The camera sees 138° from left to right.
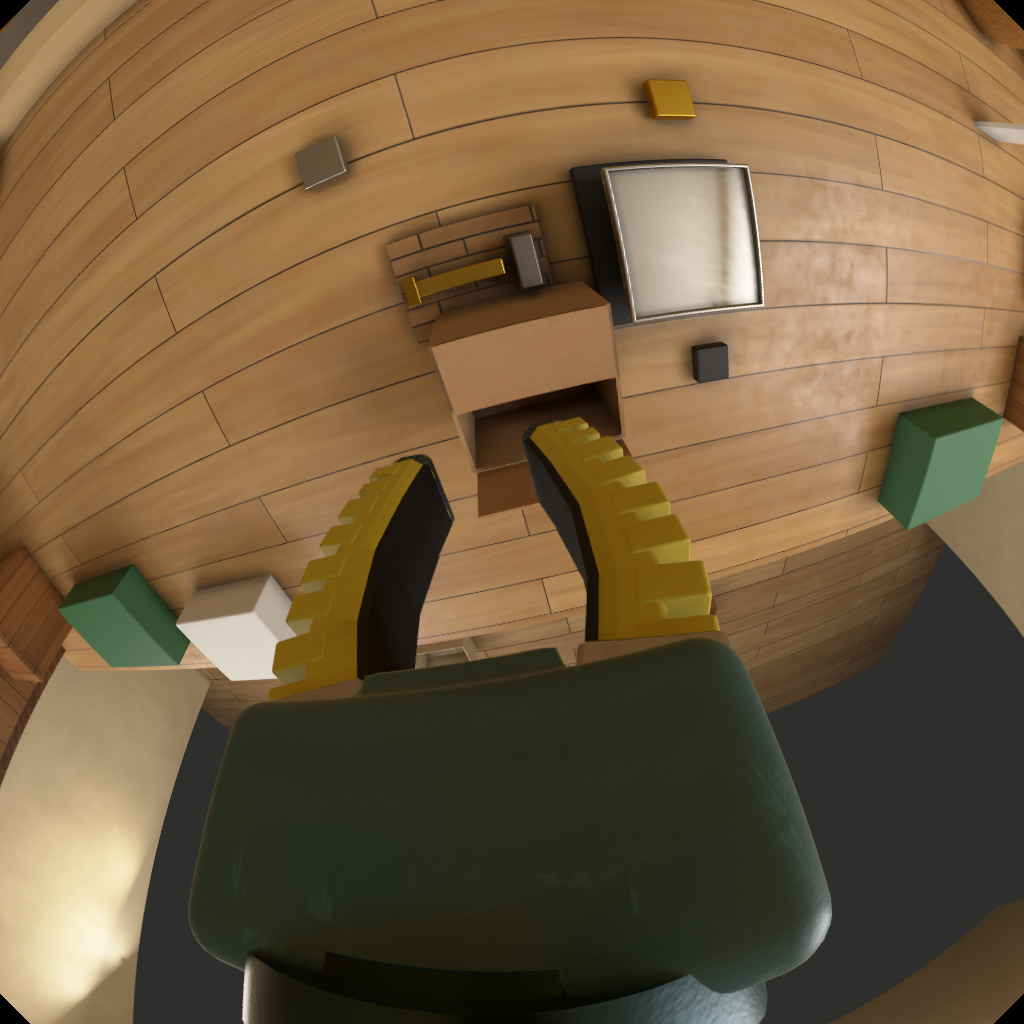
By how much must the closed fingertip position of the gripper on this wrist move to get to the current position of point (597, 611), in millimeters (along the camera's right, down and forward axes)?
(23, 27, -69)

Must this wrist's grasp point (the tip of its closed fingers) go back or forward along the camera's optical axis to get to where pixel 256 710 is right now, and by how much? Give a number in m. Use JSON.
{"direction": "back", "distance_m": 0.087}

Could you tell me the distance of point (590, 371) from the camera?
1.180 ft

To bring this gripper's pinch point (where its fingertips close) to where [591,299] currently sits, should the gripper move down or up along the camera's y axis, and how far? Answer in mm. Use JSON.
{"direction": "up", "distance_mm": 180}

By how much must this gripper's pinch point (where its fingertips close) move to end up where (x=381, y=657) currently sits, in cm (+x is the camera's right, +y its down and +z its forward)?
(-1.9, 4.0, -5.8)

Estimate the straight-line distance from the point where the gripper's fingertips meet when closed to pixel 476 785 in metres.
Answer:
0.11

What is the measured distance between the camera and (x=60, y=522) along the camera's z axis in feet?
1.77

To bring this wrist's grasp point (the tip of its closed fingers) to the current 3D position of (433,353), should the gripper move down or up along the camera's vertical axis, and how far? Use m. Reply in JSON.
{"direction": "up", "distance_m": 0.124}

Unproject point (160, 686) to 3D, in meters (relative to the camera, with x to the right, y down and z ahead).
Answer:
(-2.175, 1.080, 1.827)

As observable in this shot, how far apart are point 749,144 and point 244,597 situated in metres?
0.97

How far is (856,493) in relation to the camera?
2.024 ft

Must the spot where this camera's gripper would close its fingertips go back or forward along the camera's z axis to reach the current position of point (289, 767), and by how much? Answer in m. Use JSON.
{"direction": "back", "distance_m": 0.096}

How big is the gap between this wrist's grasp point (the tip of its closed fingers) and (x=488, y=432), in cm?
34.4

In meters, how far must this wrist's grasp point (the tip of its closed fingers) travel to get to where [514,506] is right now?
0.24

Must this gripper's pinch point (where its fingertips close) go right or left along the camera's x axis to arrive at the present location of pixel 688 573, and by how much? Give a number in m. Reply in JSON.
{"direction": "right", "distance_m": 0.039}

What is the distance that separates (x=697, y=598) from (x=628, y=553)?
17mm

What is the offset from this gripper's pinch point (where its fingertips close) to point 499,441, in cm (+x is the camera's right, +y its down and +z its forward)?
(-0.5, -6.6, 31.4)

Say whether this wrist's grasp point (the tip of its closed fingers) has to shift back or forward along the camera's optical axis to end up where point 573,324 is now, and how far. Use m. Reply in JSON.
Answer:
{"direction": "forward", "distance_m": 0.190}

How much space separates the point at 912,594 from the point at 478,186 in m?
3.98

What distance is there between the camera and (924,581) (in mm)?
2242
